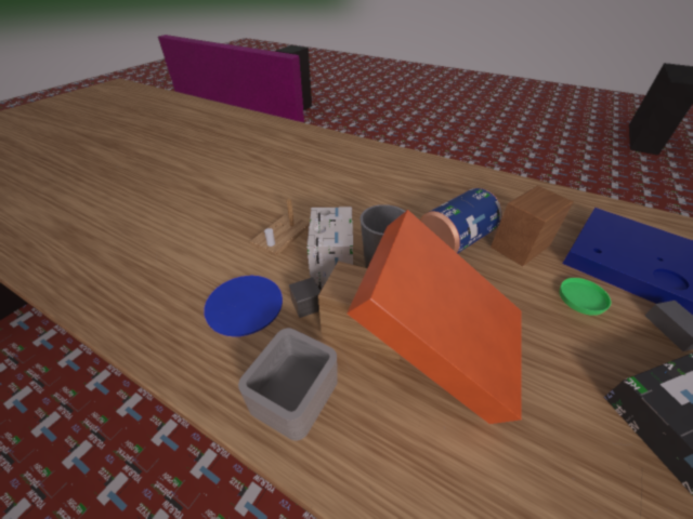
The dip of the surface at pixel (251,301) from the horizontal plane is 0 deg.
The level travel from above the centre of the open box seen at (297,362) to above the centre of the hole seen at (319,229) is 0.180 meters.
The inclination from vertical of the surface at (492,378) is 54 deg.
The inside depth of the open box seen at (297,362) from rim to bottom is 0.042 meters.
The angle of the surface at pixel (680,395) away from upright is 90 deg.
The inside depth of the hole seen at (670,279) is 0.005 meters.
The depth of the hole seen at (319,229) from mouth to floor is 0.006 meters.
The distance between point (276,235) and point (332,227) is 0.137 meters.
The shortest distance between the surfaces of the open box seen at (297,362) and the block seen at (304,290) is 0.049 meters.
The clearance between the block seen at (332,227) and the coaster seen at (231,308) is 0.040 meters.
